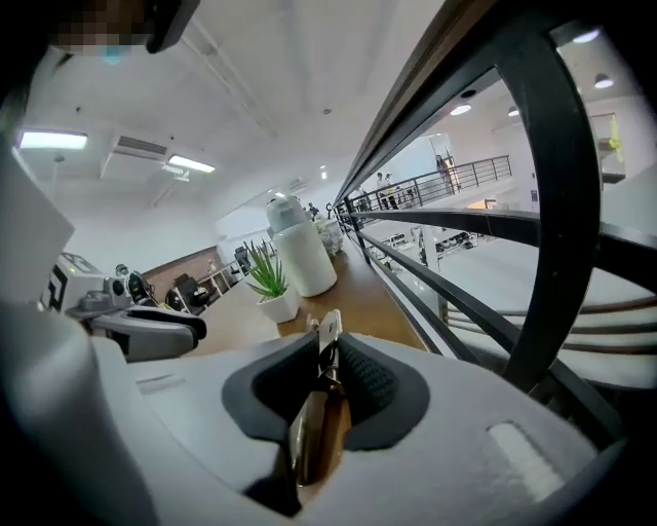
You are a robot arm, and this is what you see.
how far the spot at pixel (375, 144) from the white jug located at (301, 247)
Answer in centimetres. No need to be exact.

About 30cm, straight-line.

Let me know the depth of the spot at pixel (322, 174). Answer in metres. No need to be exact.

It's roughly 3.80m from the lens.

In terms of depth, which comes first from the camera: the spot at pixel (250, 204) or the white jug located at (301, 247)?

The nearer one is the white jug located at (301, 247).

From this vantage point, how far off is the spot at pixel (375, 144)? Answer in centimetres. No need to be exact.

Approximately 31cm.

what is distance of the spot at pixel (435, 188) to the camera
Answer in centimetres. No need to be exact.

The spot at pixel (435, 188) sits about 352cm away.

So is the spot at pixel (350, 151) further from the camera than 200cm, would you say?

yes

